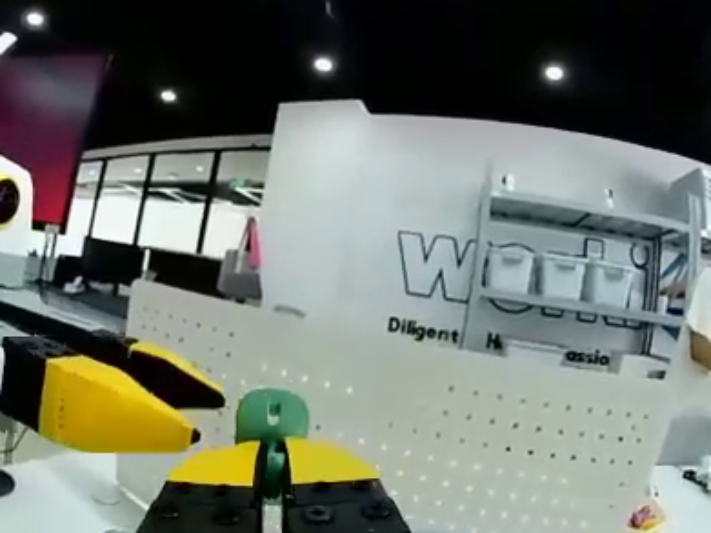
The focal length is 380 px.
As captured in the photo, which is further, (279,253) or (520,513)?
(279,253)

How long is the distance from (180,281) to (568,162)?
148.99 inches

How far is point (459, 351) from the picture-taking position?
0.366 metres

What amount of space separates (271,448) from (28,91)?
77.2cm

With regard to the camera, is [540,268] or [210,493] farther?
[540,268]

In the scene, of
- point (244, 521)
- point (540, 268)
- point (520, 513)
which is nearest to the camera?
point (244, 521)

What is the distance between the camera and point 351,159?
286.0 centimetres

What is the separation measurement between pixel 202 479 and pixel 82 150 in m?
0.653

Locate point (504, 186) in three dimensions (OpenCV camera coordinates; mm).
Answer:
(890, -454, 2110)

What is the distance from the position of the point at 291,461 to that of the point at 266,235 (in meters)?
2.912

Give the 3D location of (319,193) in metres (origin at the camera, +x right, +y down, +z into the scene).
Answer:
(-0.267, -0.550, 2.874)

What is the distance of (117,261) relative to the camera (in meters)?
2.546

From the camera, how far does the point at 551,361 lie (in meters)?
2.143

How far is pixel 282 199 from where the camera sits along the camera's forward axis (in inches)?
114.87

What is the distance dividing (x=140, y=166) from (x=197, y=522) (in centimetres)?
525.3

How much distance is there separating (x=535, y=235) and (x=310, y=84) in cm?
223.7

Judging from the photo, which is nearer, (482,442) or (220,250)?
(482,442)

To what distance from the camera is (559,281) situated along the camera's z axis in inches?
78.65

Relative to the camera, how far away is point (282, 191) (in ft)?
9.587

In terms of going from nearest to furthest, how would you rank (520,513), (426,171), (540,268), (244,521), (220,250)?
(244,521) → (520,513) → (540,268) → (426,171) → (220,250)

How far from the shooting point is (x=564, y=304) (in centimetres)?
195.7

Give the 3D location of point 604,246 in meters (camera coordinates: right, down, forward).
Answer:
(1.884, -0.138, 2.433)

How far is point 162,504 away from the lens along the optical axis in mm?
63
